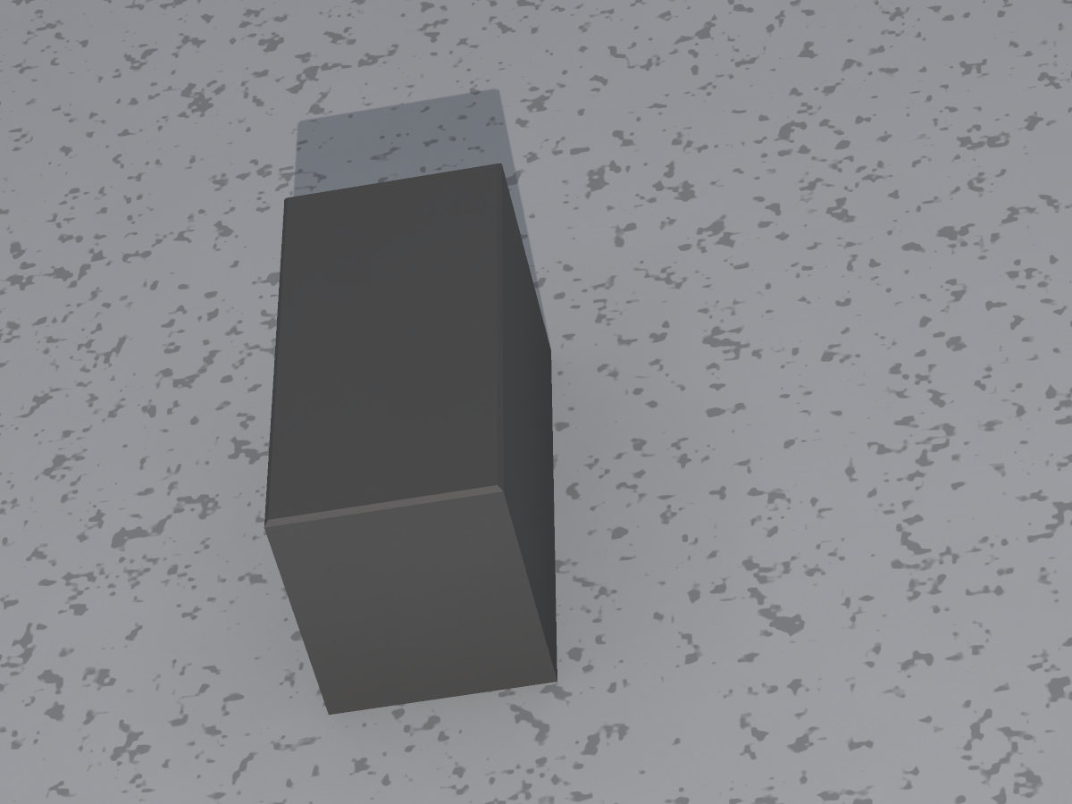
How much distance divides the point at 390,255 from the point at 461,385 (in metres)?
0.038

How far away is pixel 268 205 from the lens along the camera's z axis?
2.462ft

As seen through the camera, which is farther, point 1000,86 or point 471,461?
point 1000,86

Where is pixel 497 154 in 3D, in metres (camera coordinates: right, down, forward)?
(-0.008, -0.048, 0.748)

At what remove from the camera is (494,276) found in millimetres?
648

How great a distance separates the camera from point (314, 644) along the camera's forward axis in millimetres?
633

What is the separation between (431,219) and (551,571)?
64 millimetres

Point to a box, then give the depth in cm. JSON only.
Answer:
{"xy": [413, 442], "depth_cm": 62.2}

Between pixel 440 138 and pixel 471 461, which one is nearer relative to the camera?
pixel 471 461

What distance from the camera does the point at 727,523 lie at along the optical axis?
0.660 meters

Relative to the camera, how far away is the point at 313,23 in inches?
31.18

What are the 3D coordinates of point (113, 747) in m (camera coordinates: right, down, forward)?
(-0.071, 0.058, 0.650)

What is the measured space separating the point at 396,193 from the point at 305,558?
8.0 cm

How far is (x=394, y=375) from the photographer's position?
63.5 cm

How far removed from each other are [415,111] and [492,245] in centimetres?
11.4

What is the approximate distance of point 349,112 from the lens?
2.518 ft

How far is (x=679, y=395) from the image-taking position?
68.7 cm

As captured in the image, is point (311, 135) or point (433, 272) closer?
point (433, 272)
